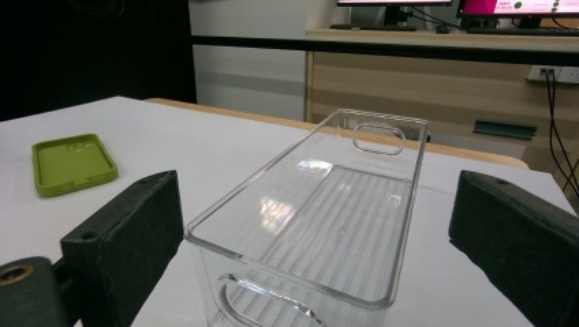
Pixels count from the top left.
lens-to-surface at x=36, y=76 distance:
118.3 cm
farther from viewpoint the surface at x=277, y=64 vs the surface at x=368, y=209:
The surface at x=277, y=64
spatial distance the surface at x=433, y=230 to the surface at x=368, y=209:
5.9 cm
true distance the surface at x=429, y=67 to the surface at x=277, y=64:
74.2 cm
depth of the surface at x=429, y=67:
128.8 cm
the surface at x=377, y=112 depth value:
147.4 cm
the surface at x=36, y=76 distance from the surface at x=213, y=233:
146.3 cm
